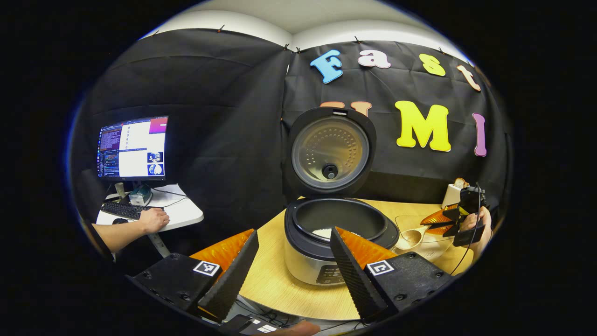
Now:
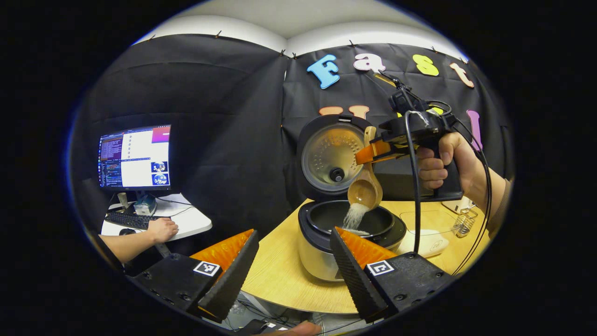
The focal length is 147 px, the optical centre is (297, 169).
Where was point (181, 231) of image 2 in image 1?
[172, 222]
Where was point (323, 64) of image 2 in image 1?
[327, 59]
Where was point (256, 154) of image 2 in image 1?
[253, 147]
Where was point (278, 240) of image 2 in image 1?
[267, 236]
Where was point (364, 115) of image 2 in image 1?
[366, 112]
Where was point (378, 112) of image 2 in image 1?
[381, 109]
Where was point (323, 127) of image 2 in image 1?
[317, 120]
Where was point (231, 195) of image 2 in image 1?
[226, 188]
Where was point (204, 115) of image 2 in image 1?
[203, 107]
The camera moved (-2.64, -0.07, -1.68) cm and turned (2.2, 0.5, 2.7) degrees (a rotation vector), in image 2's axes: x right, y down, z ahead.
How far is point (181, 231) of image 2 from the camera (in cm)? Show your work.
In image 1: (172, 222)
Lens distortion: too large to triangulate
Estimated depth ~ 31.4 cm
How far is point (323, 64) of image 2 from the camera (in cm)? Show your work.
In image 1: (327, 59)
Lens distortion: too large to triangulate
Estimated depth ~ 82.0 cm
